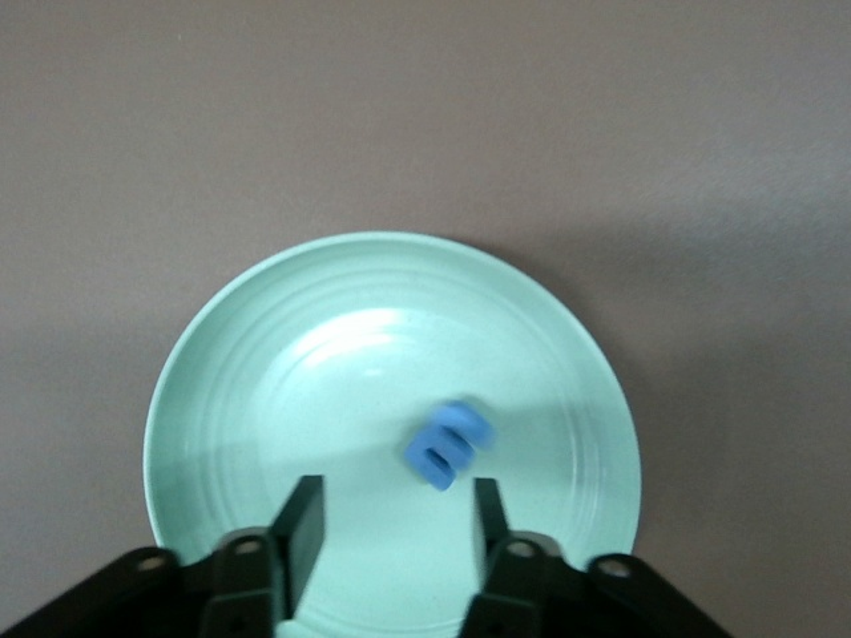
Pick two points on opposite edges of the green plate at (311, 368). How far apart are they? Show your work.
True span ≈ 19.4 cm
Edges: (146, 435), (633, 435)
Span in pixels = 633 − 146 = 487 px
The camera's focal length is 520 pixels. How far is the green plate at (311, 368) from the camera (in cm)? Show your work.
Depth = focal length × true span ÷ span in pixels = 520 × 19.4 ÷ 487 = 20.7 cm
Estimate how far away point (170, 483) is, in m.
0.22
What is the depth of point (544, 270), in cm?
21.8
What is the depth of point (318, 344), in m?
0.22
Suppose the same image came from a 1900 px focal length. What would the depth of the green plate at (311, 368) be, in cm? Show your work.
Depth = focal length × true span ÷ span in pixels = 1900 × 19.4 ÷ 487 = 75.7 cm
